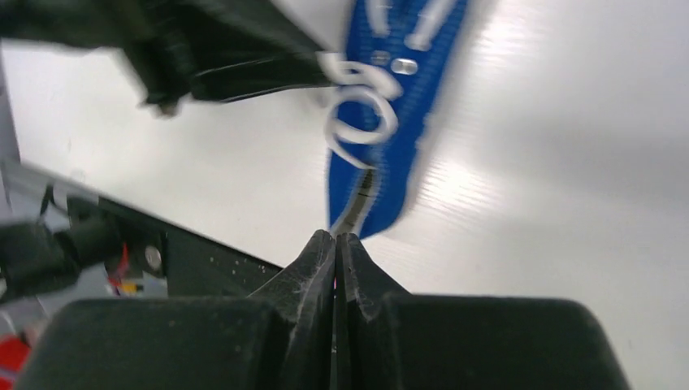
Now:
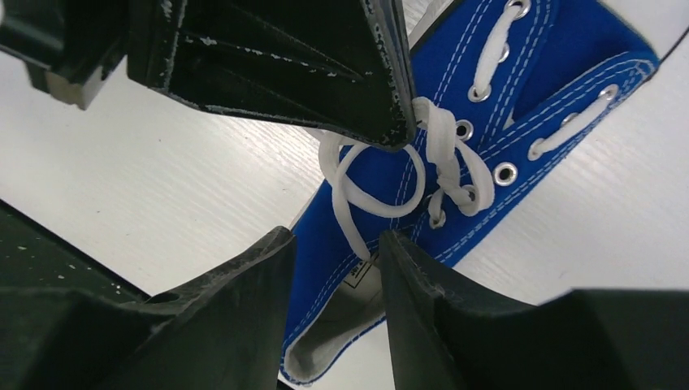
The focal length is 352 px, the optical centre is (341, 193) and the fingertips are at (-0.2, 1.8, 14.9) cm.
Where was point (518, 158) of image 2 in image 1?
[407, 52]
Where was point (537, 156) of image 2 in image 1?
[418, 45]
